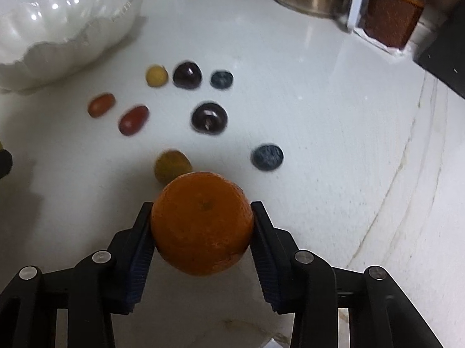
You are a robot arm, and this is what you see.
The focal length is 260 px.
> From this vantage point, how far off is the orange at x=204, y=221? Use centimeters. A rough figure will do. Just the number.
9
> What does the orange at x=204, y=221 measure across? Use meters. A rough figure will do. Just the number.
0.04
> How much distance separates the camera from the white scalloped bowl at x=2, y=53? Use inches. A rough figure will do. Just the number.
12
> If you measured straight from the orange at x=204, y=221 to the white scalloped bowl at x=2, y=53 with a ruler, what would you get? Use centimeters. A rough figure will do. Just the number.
42
